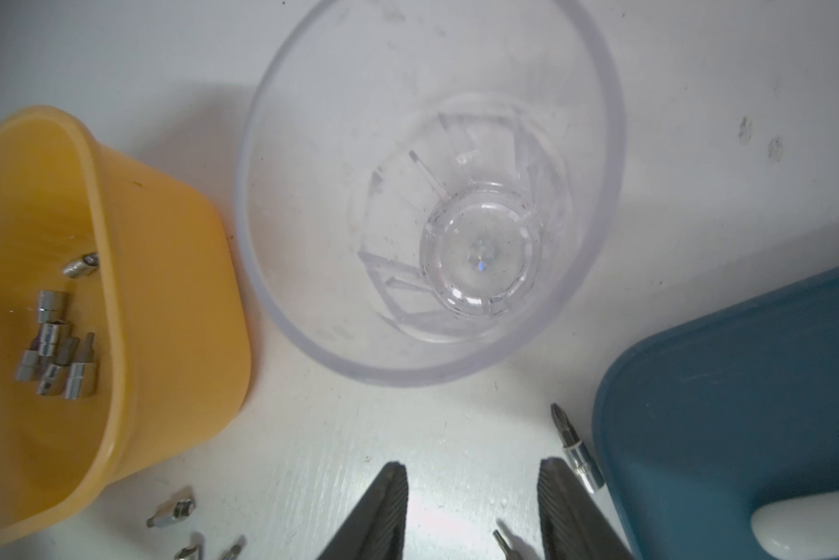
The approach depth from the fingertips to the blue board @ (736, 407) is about 0.028 m.
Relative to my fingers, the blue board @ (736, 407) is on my right.
